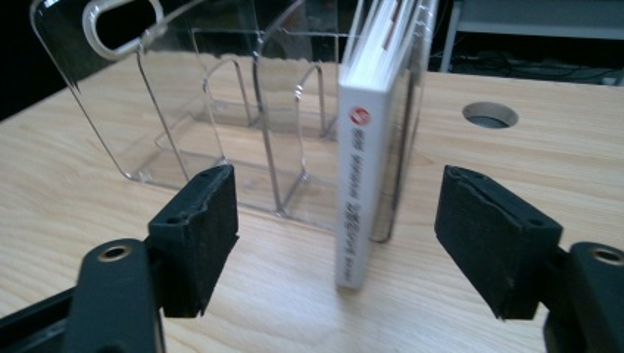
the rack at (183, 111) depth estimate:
231 mm
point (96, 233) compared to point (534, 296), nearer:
point (534, 296)
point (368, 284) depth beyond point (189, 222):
125 mm
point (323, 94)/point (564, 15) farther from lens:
point (564, 15)
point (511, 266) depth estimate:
70 mm
